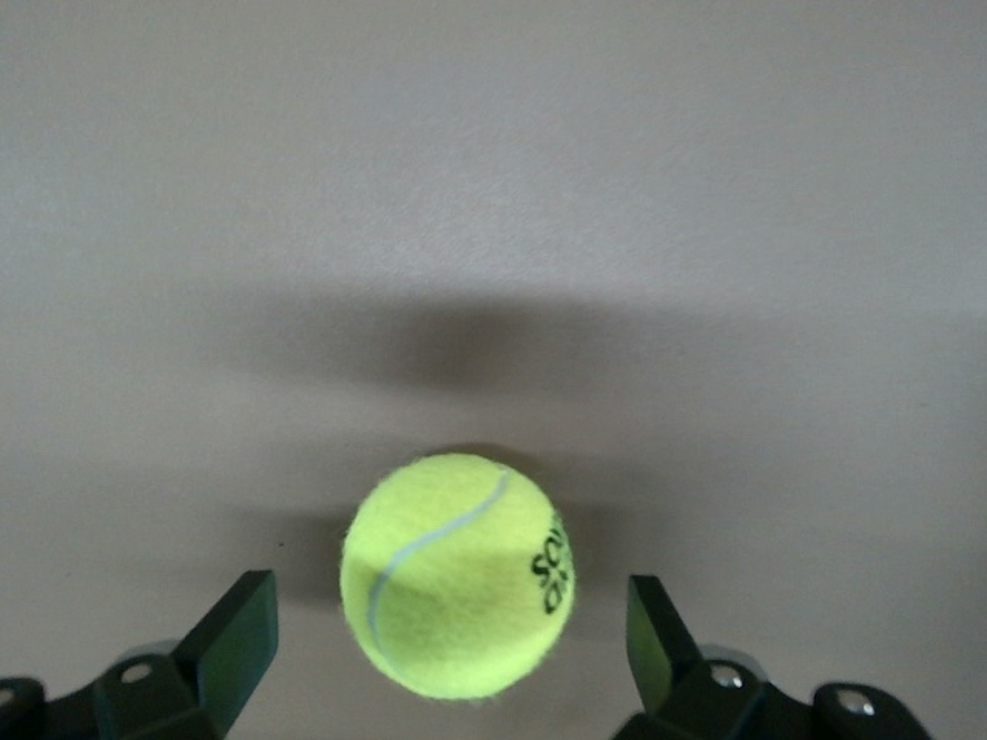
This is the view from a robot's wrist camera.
finger-to-tennis ball at <458, 574> gap (mm) = 23
